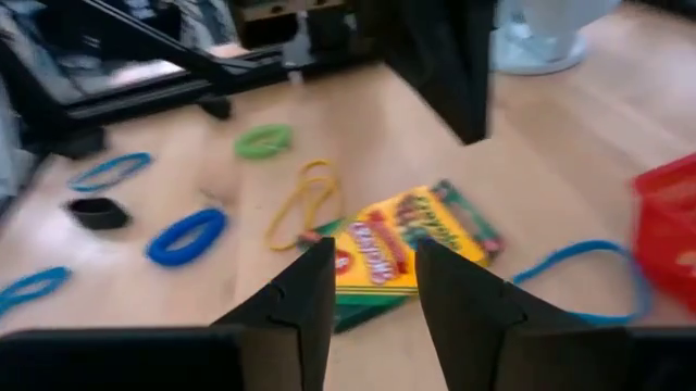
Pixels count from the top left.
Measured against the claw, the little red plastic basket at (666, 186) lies right.
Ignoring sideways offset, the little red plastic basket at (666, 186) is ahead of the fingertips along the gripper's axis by 6.1cm.
